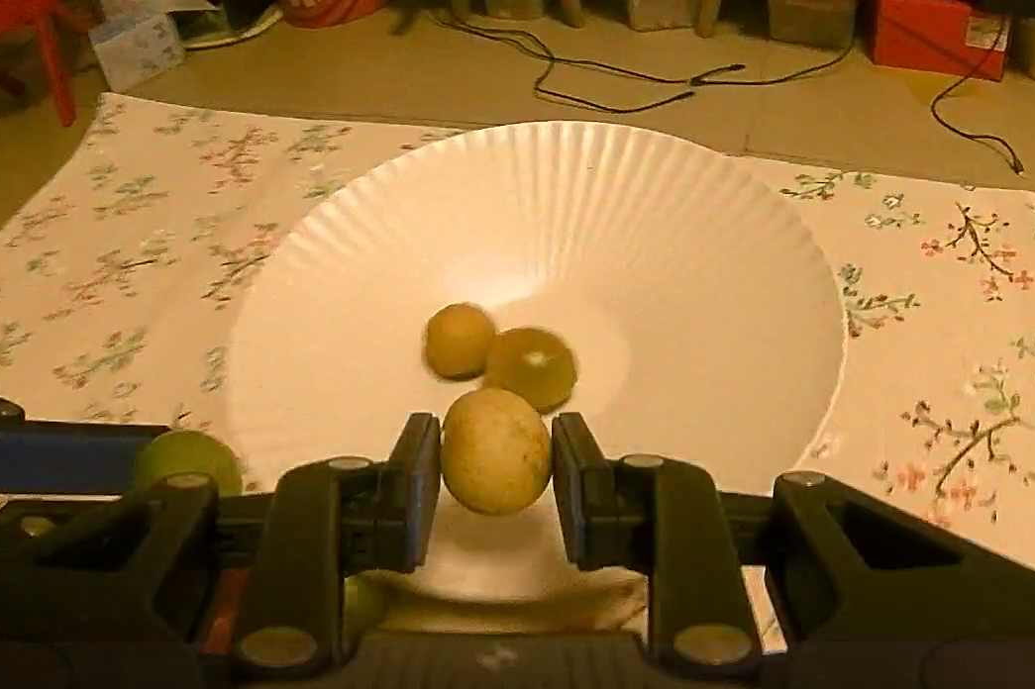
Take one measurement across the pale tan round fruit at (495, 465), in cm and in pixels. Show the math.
Physical span ≈ 2.6 cm
Endpoints: (495, 389), (495, 515)
Span in the image = 515 - 389 = 126 px
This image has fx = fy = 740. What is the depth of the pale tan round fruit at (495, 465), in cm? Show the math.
Depth = focal length × physical span / span in the image = 740 × 2.6 / 126 = 15.3 cm
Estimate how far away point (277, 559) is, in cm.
7.2
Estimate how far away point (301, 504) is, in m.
0.087
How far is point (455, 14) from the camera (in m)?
1.298
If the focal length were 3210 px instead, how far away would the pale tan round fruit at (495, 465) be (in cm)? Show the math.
Depth = focal length × physical span / span in the image = 3210 × 2.6 / 126 = 66.2 cm
